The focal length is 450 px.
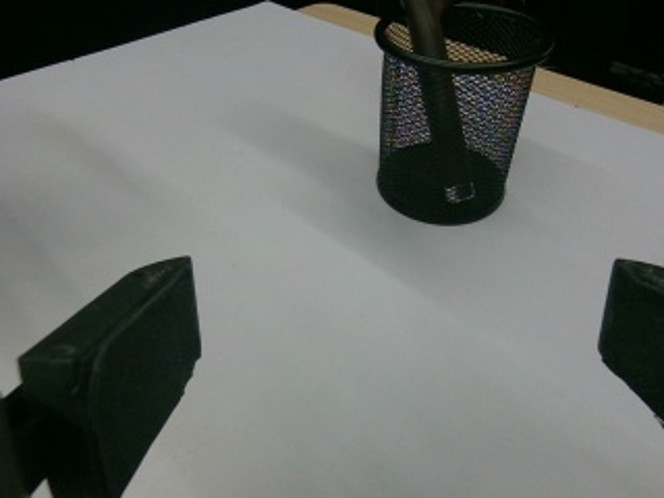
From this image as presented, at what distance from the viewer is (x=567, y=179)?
29.2 centimetres

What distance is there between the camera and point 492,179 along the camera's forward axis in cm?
25.3

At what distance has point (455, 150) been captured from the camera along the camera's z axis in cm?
23.1

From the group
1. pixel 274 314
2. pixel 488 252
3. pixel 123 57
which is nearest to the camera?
pixel 274 314

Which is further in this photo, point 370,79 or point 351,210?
point 370,79

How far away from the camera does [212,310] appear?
23.0 cm

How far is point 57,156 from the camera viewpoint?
334mm

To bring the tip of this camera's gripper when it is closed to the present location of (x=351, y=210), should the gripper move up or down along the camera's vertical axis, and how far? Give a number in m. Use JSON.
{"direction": "up", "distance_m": 0.030}

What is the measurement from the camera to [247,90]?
1.304 ft

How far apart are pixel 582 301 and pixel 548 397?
0.06 m

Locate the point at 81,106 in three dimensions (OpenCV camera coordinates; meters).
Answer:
(-0.207, -0.118, 0.385)

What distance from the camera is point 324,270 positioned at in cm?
24.5

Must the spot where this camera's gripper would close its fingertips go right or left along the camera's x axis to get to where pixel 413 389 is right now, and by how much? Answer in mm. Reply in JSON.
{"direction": "right", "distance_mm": 20}

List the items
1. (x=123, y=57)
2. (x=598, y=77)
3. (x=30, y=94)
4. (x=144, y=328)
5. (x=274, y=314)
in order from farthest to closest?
1. (x=598, y=77)
2. (x=123, y=57)
3. (x=30, y=94)
4. (x=274, y=314)
5. (x=144, y=328)

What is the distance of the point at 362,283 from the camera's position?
23.7cm

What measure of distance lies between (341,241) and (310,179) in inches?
2.49

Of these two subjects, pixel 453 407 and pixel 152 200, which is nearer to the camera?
pixel 453 407

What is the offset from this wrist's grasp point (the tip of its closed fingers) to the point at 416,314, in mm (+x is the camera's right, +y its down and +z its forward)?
(26, 26, 110)

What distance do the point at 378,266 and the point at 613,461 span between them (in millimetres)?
135

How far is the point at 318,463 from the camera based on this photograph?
175 millimetres

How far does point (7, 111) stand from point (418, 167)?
13.70 inches

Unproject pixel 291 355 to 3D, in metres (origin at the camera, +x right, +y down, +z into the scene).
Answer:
(-0.018, 0.049, 0.209)

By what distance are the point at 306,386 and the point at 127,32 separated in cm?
74.3

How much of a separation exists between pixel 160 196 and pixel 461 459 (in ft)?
0.77

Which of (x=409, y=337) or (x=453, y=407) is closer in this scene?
(x=453, y=407)

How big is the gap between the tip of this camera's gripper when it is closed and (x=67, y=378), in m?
0.07

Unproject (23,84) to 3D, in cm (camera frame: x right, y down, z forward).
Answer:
(-27.5, -14.8, 41.8)
